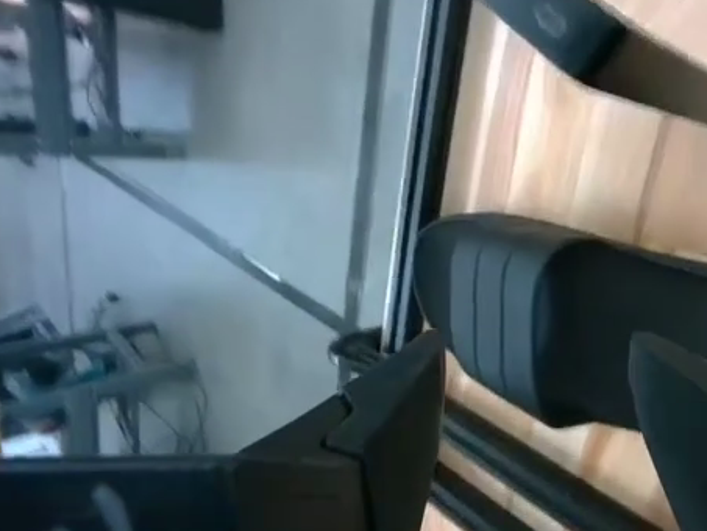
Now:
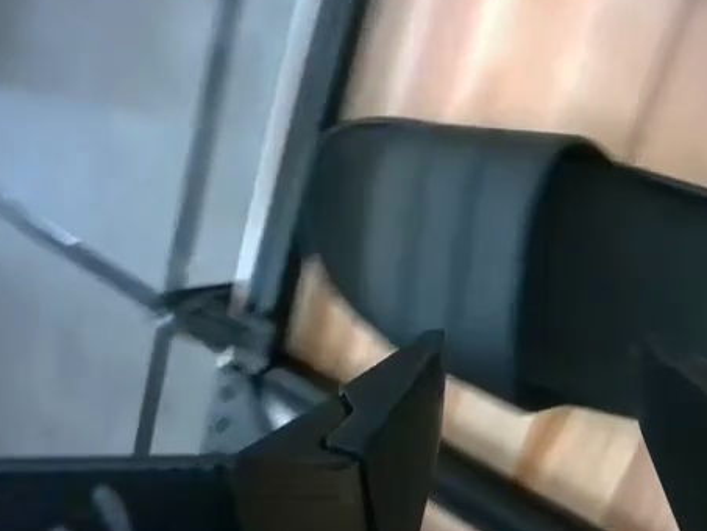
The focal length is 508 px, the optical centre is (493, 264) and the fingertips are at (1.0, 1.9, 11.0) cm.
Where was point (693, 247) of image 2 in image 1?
[672, 304]
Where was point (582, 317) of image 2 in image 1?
[598, 358]
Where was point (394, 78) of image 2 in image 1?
[470, 182]
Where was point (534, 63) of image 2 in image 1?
[561, 167]
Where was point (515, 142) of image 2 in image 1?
[532, 243]
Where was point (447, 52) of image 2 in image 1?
[501, 162]
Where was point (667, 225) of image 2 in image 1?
[652, 289]
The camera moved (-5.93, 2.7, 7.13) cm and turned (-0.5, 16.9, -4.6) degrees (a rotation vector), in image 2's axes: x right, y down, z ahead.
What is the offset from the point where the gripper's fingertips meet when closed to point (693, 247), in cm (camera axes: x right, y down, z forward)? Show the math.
In image 1: (672, 304)
Lens distortion: small
Corrected for the turn = (672, 304) rotated by (0.5, -16.9, 4.6) degrees = (512, 305)
Disparity in x = 512 - 693 = -181 px
Pixels from centre = 512 - 493 = 19 px
Depth = (focal length × move right - pixels from centre × move ahead) / disparity = (508 × (-5.93) - 19 × 7.13) / (-181) = (-3012.44 - 135.47) / (-181) = -3147.91 / (-181) = 17.4 cm
Right of the camera = (x - centre x) × depth / focal length = (693 - 493) × 17.4 / 508 = 6.9 cm
Down from the camera = (y - centre y) × depth / focal length = (247 - 264) × 17.4 / 508 = -0.6 cm
From the fingertips = (right, down, depth) - fingertips = (6.9, -0.6, 17.4) - (1.0, 1.9, 11.0) = (5.9, -2.5, 6.4) cm
If I closed now, would that point be between the fingertips? no
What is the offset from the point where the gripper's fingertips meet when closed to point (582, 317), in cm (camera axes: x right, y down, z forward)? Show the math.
In image 1: (598, 358)
Lens distortion: small
Corrected for the turn = (598, 358) rotated by (0.5, -16.9, 4.6) degrees = (439, 354)
Disparity in x = 439 - 582 = -143 px
Pixels from centre = 439 - 493 = -54 px
Depth = (focal length × move right - pixels from centre × move ahead) / disparity = (508 × (-5.93) - (-54) × 7.13) / (-143) = (-3012.44 - (-385.02)) / (-143) = -2627.42 / (-143) = 18.4 cm
Right of the camera = (x - centre x) × depth / focal length = (582 - 493) × 18.4 / 508 = 3.2 cm
Down from the camera = (y - centre y) × depth / focal length = (317 - 264) × 18.4 / 508 = 1.9 cm
From the fingertips = (right, down, depth) - fingertips = (3.2, 1.9, 18.4) - (1.0, 1.9, 11.0) = (2.2, 0.0, 7.4) cm
If I closed now, would that point be between the fingertips? no
